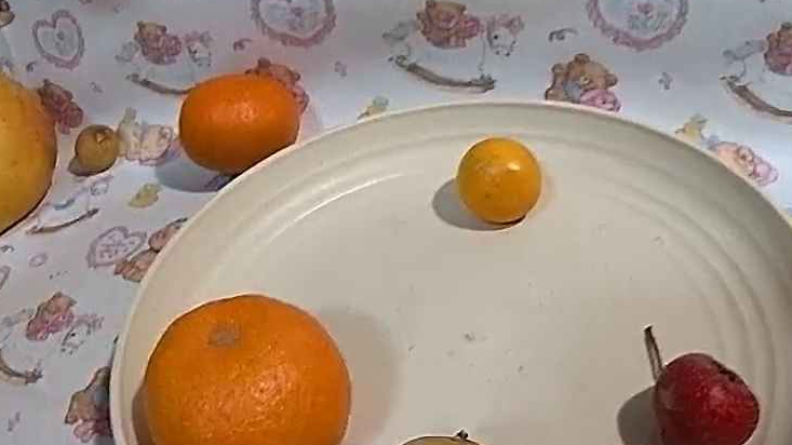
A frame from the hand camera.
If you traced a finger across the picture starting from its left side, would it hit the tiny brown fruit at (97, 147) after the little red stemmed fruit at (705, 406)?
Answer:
no
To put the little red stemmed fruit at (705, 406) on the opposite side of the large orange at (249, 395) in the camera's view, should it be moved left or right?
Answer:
left
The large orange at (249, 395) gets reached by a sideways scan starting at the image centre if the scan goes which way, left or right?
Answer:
left
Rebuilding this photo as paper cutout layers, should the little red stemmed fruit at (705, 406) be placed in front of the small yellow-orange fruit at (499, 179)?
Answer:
yes
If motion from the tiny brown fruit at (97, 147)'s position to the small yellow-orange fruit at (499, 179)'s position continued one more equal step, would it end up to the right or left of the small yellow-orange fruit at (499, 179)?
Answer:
right
